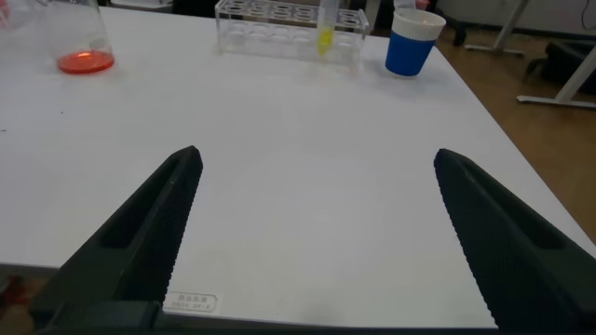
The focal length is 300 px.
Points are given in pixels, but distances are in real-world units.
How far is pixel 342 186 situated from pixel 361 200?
25 mm

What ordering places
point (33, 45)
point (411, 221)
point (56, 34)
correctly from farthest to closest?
point (33, 45) → point (56, 34) → point (411, 221)

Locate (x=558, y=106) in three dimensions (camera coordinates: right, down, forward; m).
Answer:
(1.794, -0.437, 2.042)

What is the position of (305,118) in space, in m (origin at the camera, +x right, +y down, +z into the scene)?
(0.013, -0.067, 0.392)

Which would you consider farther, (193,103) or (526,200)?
(193,103)

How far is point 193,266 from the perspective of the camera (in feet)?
0.763

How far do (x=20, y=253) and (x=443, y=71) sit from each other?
0.612m

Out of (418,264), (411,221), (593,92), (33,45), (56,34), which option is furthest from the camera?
(593,92)

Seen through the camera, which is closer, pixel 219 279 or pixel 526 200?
pixel 219 279

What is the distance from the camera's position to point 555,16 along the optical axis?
3.095m

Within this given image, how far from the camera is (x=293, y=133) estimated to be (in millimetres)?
368

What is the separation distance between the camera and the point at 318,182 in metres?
0.311

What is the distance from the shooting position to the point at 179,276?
0.226m

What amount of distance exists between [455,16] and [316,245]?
371.0cm

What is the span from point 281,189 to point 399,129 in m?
0.191

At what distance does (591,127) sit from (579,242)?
2288mm

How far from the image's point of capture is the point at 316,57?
518 millimetres

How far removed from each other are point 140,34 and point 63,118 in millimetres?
258

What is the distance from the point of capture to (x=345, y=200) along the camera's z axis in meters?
0.297

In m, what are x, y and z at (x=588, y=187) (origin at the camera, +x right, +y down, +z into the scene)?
(1.437, 0.084, 1.470)

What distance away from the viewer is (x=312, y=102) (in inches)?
16.61

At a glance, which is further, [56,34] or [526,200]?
[56,34]

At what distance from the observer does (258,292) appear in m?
0.223
